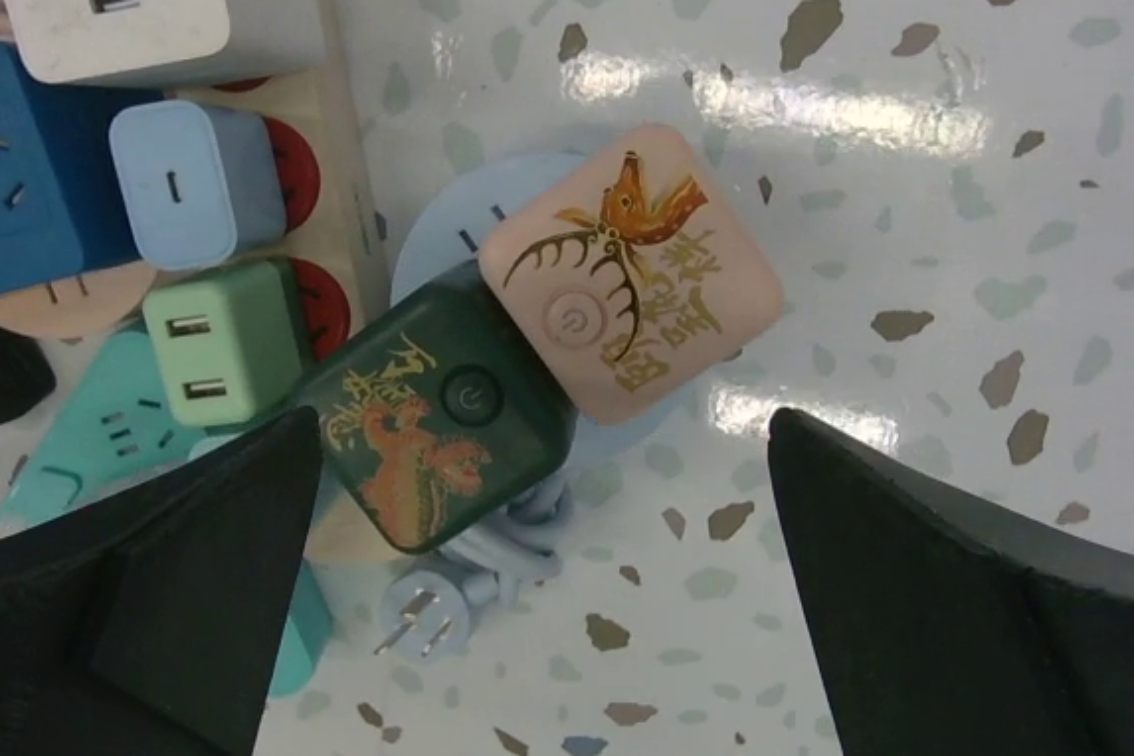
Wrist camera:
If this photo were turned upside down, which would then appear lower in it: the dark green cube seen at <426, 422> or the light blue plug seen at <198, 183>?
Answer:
The light blue plug.
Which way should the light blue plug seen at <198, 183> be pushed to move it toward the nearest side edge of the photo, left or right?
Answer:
Left.
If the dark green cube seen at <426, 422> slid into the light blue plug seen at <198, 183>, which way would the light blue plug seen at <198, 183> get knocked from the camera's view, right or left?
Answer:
Left.
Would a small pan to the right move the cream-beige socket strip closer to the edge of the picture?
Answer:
Yes.
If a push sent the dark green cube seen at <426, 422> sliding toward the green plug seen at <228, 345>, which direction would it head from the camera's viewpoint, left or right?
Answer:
Left.
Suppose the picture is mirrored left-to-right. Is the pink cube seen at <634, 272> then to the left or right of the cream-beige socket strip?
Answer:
Left.
